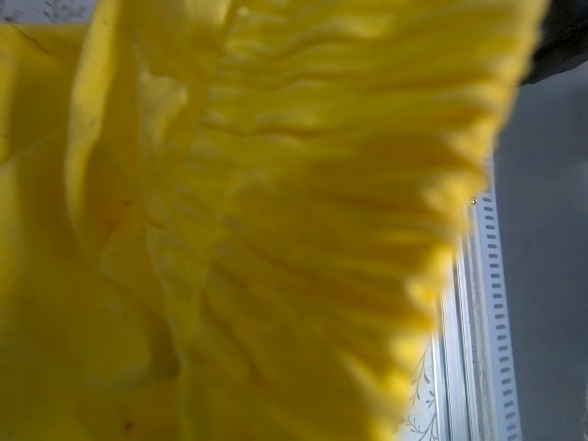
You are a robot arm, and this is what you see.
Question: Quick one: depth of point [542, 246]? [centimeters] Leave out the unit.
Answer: 35.9

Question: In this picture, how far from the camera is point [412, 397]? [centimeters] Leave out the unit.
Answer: 23.3

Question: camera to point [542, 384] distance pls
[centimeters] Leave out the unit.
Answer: 32.1

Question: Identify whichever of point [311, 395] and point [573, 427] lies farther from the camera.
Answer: point [573, 427]

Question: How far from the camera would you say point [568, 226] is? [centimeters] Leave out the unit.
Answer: 39.6

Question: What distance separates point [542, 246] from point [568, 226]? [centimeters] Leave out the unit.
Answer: 8.5

